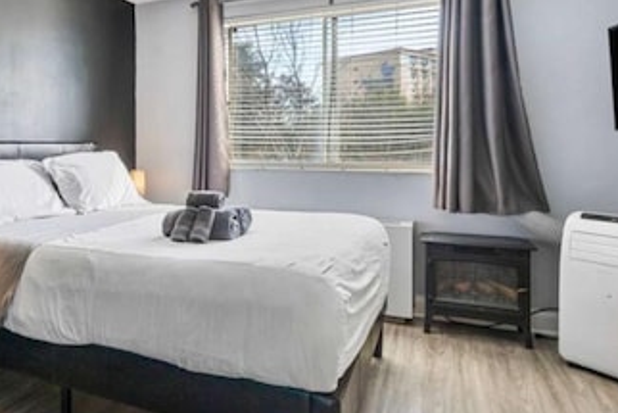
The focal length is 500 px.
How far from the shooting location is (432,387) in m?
2.85

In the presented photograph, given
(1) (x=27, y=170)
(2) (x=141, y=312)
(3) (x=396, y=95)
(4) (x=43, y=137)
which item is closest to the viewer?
(2) (x=141, y=312)

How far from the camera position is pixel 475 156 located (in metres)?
3.59

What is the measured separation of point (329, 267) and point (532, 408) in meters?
1.50

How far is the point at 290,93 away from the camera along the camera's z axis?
13.4ft

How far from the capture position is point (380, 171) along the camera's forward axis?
3.94 meters

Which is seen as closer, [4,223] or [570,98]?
[4,223]

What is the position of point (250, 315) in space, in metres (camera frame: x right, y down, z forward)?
(-0.21, 0.35, 1.69)

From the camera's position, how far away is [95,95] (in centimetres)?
378

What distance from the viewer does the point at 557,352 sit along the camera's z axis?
3498 millimetres

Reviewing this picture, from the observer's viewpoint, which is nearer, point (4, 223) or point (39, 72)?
point (4, 223)

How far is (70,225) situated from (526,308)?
9.08ft

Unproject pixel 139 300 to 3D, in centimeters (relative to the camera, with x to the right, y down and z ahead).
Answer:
(-63, 34, 178)

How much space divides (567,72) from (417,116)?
92 centimetres

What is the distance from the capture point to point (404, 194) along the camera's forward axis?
3919 mm

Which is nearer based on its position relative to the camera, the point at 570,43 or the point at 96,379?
the point at 96,379

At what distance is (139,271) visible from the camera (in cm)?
179

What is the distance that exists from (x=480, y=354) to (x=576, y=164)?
1378 mm

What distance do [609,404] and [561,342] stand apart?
17.6 inches

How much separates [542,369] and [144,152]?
331 cm

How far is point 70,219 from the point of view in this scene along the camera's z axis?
8.42ft

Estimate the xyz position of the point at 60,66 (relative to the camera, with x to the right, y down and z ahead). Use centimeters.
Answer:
(-188, -106, 335)

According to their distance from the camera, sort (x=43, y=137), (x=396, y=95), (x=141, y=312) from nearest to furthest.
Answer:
(x=141, y=312)
(x=43, y=137)
(x=396, y=95)
